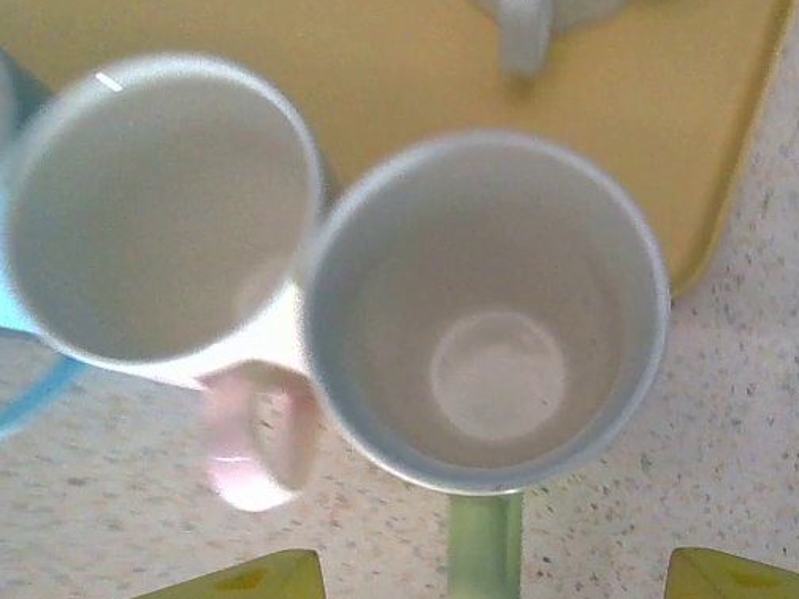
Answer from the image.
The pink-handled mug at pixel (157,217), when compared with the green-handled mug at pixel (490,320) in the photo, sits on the left.
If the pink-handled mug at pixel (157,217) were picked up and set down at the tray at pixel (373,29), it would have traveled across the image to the right.
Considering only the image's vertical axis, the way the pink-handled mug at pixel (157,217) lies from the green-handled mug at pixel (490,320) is up.
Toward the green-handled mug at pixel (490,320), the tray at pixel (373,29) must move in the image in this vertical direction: down.
